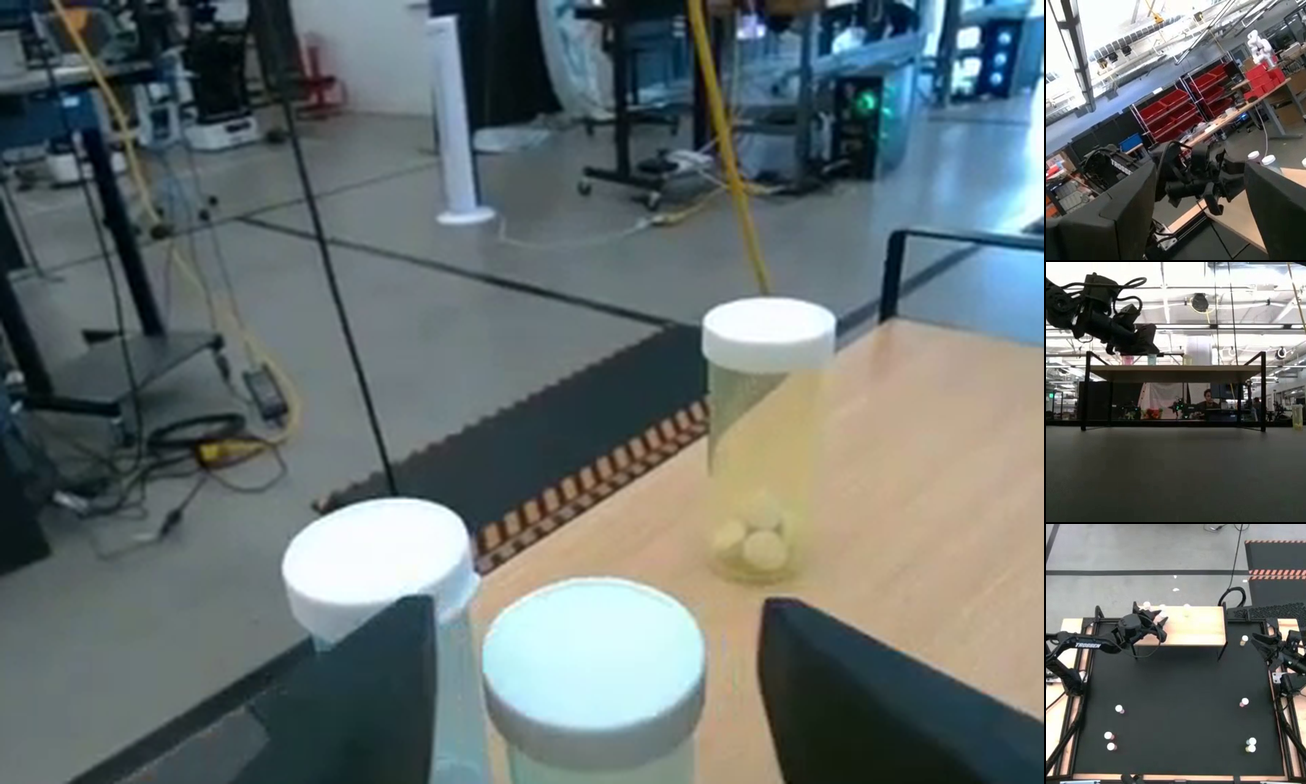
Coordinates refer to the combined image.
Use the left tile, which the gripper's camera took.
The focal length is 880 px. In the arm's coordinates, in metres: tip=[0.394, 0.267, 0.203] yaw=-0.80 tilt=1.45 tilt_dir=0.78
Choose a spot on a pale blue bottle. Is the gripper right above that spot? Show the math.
Pale blue bottle: pixel (592, 774)
Spot straight below the gripper: (592, 649)
Offset right in the image ≈ -0.002 m
Offset up in the image ≈ -0.018 m
Image right, in the arm's axes = (cos(yaw), sin(yaw)) = (cos(-0.80), sin(-0.80)) = (0.697, -0.717)
Image up, in the arm's axes = (-sin(yaw), cos(yaw)) = (0.717, 0.697)
Move = offset right · image right + offset up · image up = -0.002 · (0.697, -0.717) + (-0.018) · (0.717, 0.697) = (-0.014, -0.011) m
Target = tip + move = (0.394, 0.267) + (-0.014, -0.011) = (0.380, 0.256) m
Distance to move = √((-0.014)² + (-0.011)²) = 0.018 m
Lined up (within 0.02 m)? 0.018 < 0.02, so yes
